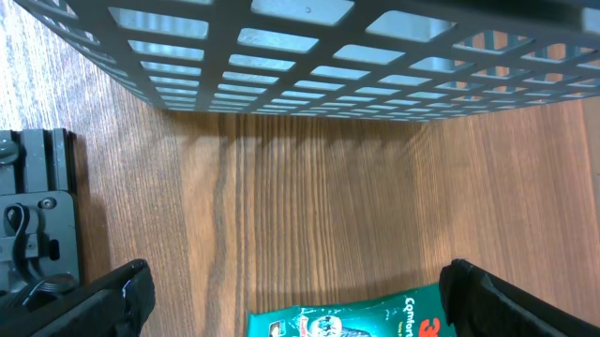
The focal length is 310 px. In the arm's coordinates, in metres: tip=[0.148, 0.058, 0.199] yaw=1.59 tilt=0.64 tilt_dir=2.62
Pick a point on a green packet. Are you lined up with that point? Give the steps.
Green packet: at (403, 315)
Going straight down, the gripper lands at: (219, 219)
Gap right in the image ≈ 0.205 m
Gap up in the image ≈ -0.110 m
Image right, in the arm's axes = (cos(yaw), sin(yaw)) = (cos(1.59), sin(1.59)) = (-0.019, 1.000)
Image up, in the arm's axes = (-sin(yaw), cos(yaw)) = (-1.000, -0.019)
Move = gap right · image right + gap up · image up = 0.205 · (-0.019, 1.000) + (-0.110) · (-1.000, -0.019) = (0.106, 0.207) m
Target = tip + move = (0.148, 0.058) + (0.106, 0.207) = (0.254, 0.265) m
Length of the move = √(0.106² + 0.207²) = 0.233 m
Lined up (within 0.02 m)? 0.233 ≥ 0.02, so no
